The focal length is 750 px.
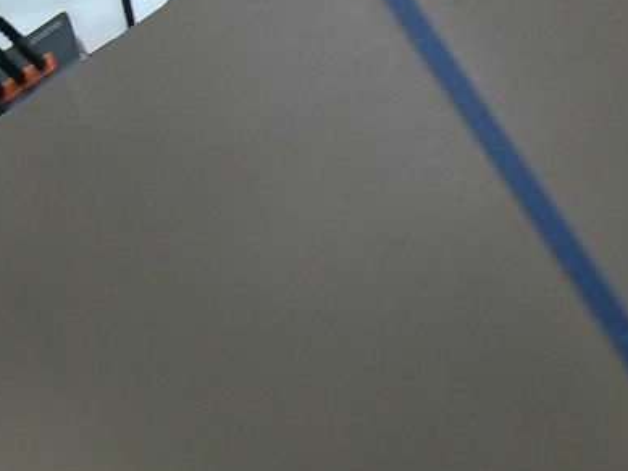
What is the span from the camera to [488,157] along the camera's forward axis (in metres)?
0.289

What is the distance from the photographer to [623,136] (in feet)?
0.919

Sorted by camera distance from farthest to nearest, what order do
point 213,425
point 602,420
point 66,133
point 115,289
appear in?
point 66,133 > point 115,289 > point 213,425 > point 602,420

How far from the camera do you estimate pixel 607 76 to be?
0.288 meters

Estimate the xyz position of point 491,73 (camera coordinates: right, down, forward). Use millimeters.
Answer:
(69, -63, 298)

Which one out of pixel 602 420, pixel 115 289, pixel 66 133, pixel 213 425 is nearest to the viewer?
pixel 602 420

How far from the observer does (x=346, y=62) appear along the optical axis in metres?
0.314

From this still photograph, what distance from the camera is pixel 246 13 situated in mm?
331

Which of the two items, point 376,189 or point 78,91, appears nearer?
point 376,189

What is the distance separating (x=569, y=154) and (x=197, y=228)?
0.481 ft

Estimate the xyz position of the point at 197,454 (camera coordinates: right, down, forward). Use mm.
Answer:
(-45, 84, 281)

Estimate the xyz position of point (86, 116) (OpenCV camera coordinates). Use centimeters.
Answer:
(-10.2, -5.3, 33.5)

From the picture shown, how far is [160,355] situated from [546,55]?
0.190 m

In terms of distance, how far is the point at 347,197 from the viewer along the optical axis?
0.297 meters

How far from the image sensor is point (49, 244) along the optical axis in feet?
1.055

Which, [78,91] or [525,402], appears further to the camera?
[78,91]

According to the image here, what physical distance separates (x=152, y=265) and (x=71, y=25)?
21.3cm

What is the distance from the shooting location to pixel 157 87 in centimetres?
33.1

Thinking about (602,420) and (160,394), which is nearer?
(602,420)

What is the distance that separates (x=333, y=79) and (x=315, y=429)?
0.466 ft

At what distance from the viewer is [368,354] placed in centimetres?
27.8

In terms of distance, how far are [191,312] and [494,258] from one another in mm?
120

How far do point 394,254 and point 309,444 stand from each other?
0.258ft
